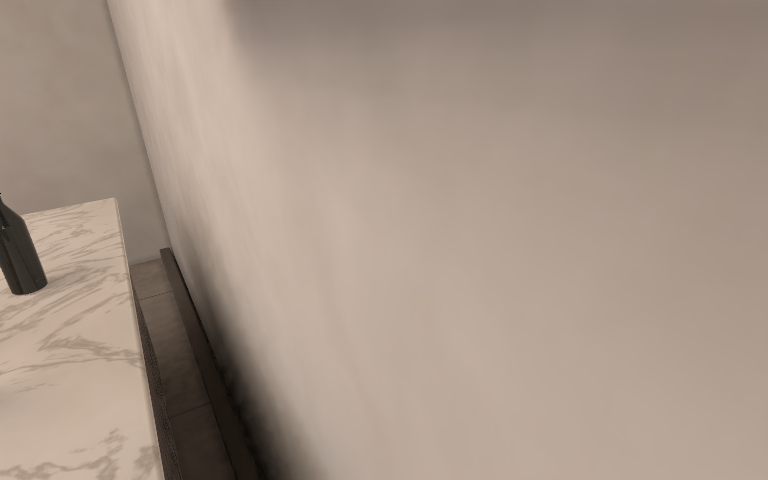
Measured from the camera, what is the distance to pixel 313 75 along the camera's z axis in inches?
15.82

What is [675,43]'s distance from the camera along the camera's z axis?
0.15 m

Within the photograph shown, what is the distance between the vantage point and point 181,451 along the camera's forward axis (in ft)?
6.06

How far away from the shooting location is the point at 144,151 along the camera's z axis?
10.710ft

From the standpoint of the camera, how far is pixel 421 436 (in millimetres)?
394

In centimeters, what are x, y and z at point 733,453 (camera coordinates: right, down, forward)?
(11.9, 7.3, 16.4)

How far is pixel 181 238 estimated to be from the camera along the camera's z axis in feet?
7.86

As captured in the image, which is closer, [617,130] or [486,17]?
[617,130]

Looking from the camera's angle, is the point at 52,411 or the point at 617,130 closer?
the point at 617,130

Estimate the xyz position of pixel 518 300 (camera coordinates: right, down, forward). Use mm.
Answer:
(68, 31, 243)

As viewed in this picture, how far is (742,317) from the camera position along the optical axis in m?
0.15

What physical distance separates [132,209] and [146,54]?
203.0 cm

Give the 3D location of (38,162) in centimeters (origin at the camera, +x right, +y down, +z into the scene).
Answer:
(-215.3, -48.3, 299.2)

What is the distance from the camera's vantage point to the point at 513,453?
0.925ft

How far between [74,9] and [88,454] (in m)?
3.04

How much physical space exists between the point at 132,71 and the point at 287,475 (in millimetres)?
2206

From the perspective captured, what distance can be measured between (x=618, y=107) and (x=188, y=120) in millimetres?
1120

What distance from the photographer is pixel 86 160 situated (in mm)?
3115

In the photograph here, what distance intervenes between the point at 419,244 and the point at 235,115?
0.48 m

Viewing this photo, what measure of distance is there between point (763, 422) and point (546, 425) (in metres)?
0.11

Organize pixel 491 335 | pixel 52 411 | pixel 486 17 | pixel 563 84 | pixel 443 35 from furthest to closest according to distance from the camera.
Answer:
pixel 52 411 > pixel 491 335 > pixel 443 35 > pixel 486 17 > pixel 563 84

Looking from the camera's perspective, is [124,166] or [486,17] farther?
[124,166]

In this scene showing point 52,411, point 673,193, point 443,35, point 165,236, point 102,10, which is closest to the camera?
point 673,193
